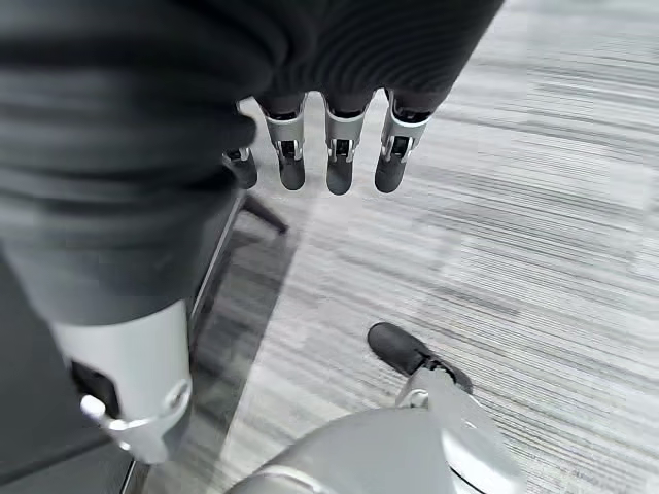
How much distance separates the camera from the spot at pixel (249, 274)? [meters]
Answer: Around 0.715 m.
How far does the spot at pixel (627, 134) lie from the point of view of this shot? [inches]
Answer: Around 22.0 in.
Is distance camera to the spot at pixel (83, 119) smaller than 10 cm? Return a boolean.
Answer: True
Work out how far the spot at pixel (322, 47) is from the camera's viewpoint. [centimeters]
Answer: Around 6.9 cm.
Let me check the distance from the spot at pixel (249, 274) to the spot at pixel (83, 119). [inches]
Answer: Around 26.8 in.
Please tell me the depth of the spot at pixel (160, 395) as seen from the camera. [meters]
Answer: Around 0.075 m.
